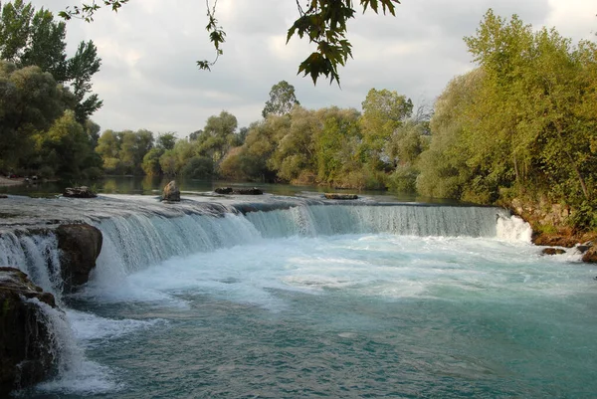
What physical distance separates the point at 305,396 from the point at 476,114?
17.1m

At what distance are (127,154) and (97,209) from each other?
2357 inches

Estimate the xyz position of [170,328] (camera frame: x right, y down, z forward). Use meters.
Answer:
(-1.88, 1.90, 7.62)

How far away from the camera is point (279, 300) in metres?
9.38

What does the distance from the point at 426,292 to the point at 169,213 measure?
7.37 meters

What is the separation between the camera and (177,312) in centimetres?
847

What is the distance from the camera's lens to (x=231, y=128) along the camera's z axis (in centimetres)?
6203

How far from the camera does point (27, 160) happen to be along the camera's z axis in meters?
31.8

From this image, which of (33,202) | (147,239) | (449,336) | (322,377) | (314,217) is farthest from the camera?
(314,217)

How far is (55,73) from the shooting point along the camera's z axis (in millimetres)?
37312

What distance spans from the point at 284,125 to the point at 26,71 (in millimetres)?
28309

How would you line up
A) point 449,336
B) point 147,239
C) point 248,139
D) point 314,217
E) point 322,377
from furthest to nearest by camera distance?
point 248,139 → point 314,217 → point 147,239 → point 449,336 → point 322,377

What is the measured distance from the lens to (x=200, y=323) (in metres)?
7.92

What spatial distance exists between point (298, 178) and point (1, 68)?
85.5 feet

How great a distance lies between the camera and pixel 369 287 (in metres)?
10.7

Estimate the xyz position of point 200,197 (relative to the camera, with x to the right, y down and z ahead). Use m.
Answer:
(-4.18, -0.08, 22.14)

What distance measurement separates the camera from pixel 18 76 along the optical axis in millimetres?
22922

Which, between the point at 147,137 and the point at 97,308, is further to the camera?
the point at 147,137

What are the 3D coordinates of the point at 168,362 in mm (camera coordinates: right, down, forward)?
(-1596, 2006, 6383)

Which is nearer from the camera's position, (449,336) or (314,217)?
(449,336)

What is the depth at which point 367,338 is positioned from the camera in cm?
749

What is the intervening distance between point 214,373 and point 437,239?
1352 cm

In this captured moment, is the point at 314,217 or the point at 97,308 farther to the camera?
the point at 314,217
